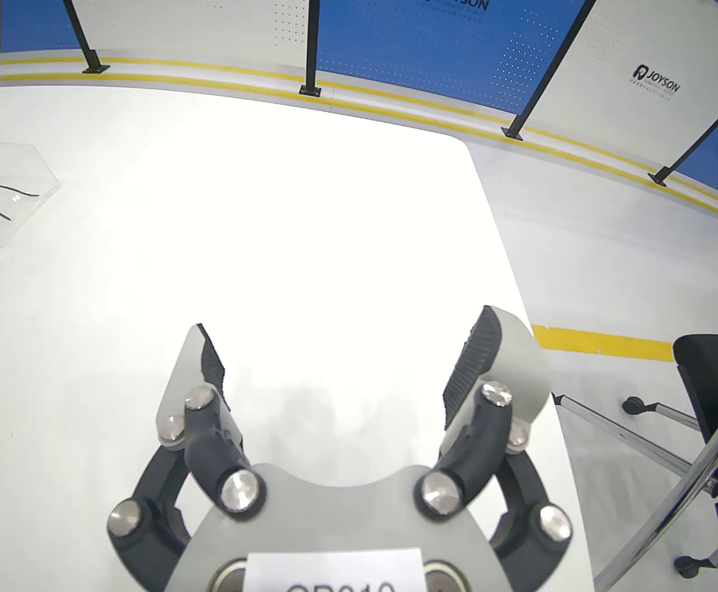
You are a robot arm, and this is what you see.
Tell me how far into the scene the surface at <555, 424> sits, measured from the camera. ~208 mm
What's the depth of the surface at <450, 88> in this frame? ~1681 mm
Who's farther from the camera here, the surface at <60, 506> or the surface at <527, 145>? the surface at <527, 145>
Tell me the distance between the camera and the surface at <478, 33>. ~1418 mm
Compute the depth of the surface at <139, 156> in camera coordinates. ~301 mm
